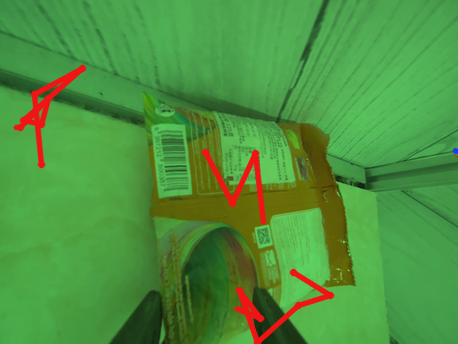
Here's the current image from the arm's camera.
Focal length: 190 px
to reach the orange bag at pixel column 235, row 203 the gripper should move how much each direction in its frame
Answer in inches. That's 0.6 in to the right, 1.2 in up and 1.2 in forward.
